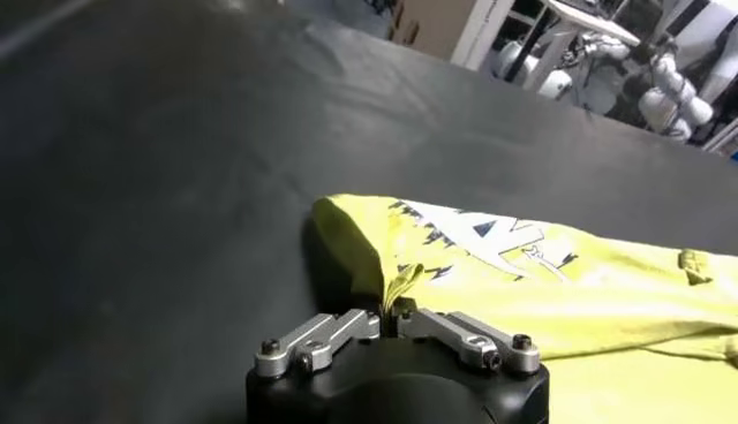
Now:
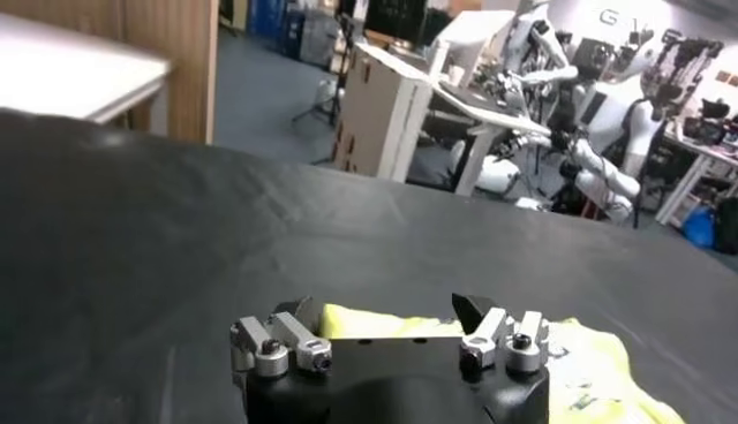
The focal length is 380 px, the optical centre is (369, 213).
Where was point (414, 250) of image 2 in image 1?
[551, 160]
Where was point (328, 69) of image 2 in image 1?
out of view
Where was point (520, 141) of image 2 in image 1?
[588, 48]
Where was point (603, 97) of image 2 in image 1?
[704, 3]
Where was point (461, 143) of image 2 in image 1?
[514, 44]
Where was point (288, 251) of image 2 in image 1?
[442, 148]
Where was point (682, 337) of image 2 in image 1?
out of view
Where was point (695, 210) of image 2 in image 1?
out of view
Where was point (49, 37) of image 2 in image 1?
out of view
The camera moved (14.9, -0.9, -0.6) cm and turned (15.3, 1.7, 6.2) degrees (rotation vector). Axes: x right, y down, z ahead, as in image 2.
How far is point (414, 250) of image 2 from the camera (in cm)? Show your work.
In image 1: (551, 160)
Lens distortion: small
Corrected for the turn = (551, 160) rotated by (-15.3, -1.7, -6.2) degrees = (535, 243)
Disparity in x = 535 - 414 = 121 px
Pixels from centre = 535 - 369 = 166 px
Depth = (focal length × move right - pixels from centre × move ahead) / disparity = (380 × 14.9 - 166 × (-0.6)) / 121 = (5662 - (-99.6)) / 121 = 5761.6 / 121 = 47.6 cm
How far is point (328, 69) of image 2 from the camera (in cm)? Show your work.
In image 1: out of view, so can't triangulate
Depth ≈ 598.5 cm
